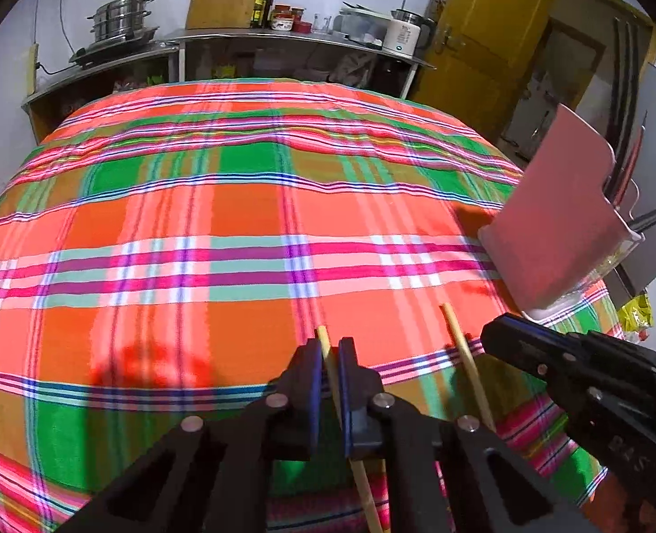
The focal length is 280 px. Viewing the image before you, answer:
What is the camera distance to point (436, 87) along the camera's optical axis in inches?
46.18

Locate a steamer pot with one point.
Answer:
(120, 14)

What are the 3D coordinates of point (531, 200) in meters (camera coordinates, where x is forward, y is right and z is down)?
(0.158, 0.150, -0.050)

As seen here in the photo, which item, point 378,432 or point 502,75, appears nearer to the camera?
point 378,432

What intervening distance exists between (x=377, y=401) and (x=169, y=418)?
87mm

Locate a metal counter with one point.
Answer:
(302, 35)

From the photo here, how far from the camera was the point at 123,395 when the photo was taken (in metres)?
0.087

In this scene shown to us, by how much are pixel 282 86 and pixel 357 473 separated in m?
0.450

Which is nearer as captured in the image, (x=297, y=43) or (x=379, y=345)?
(x=379, y=345)

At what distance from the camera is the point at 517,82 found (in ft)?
3.979

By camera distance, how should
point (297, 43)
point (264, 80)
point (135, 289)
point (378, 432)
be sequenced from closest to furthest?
point (378, 432) < point (135, 289) < point (264, 80) < point (297, 43)

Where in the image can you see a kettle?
(405, 35)

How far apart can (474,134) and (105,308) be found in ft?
1.878

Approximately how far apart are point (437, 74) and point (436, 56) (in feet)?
0.372

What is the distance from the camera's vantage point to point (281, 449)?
65 millimetres

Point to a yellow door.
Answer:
[479, 35]

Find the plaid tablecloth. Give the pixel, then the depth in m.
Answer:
[197,217], 0.151 m

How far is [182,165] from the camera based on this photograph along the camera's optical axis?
0.174 metres

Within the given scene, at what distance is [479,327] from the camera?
0.154m

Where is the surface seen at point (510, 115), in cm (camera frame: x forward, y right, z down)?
(235.4, 215.4, -181.1)

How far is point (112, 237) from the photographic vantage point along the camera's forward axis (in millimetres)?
129

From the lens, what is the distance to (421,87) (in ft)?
3.799
